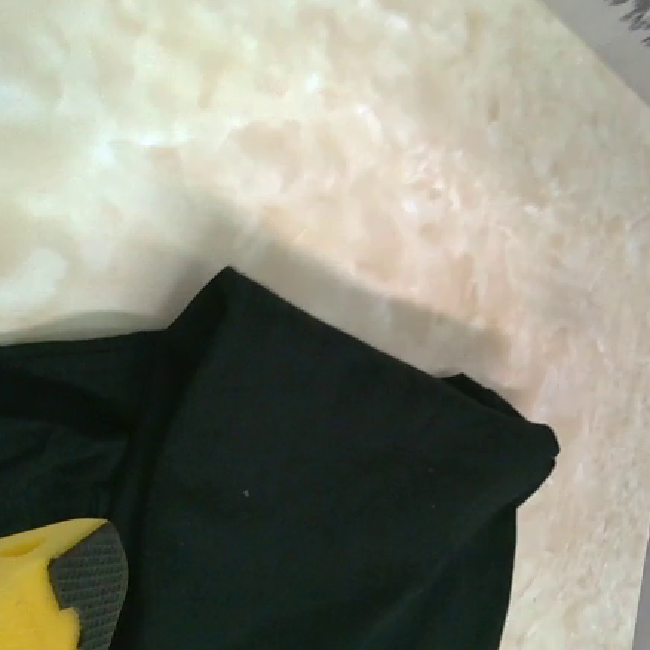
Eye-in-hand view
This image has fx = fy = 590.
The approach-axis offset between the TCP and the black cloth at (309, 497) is 0.119 m.
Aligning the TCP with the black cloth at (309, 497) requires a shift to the left.
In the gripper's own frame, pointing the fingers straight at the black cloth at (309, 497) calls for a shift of 0.042 m left and 0.093 m down.
